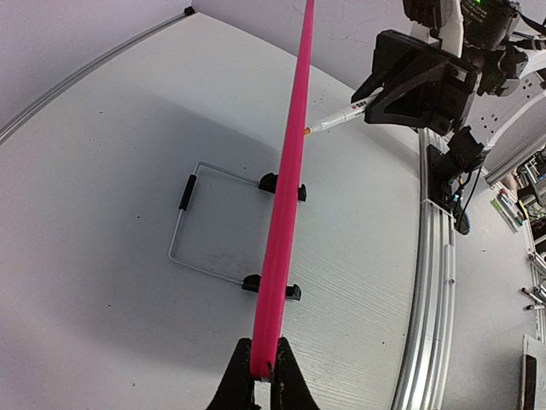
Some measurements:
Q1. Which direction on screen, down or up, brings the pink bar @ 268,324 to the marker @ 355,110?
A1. up

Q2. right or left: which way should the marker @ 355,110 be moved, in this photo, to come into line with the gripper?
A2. left

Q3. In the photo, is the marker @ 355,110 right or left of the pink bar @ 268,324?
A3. right

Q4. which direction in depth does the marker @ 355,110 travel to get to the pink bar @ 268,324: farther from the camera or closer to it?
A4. closer

